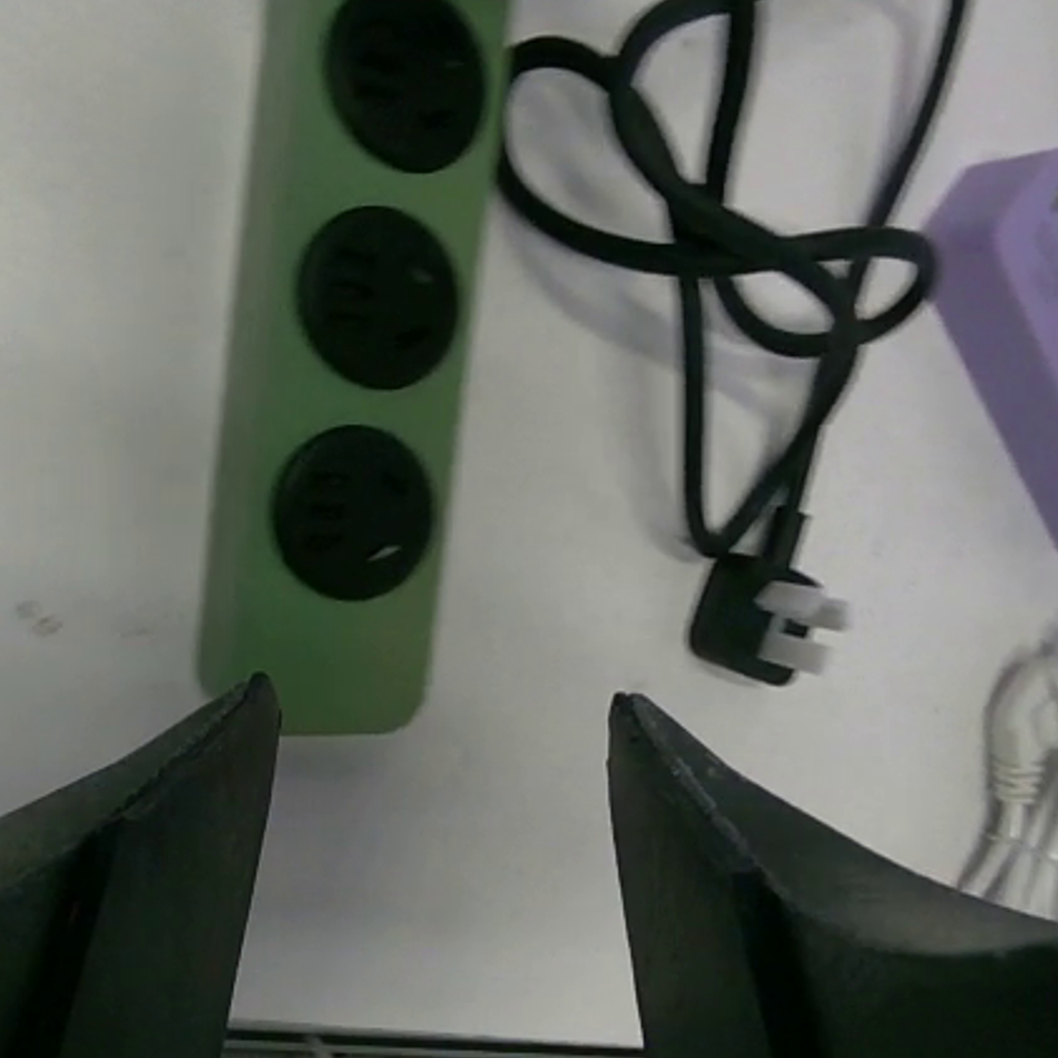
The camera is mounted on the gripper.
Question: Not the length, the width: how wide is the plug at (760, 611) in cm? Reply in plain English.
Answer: roughly 4 cm

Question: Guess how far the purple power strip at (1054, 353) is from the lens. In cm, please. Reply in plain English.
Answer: The purple power strip at (1054, 353) sits about 32 cm away.

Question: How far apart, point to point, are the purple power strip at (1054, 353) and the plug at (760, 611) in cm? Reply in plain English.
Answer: Roughly 14 cm in a straight line.

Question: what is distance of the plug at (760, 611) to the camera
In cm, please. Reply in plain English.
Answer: Estimated at 29 cm.

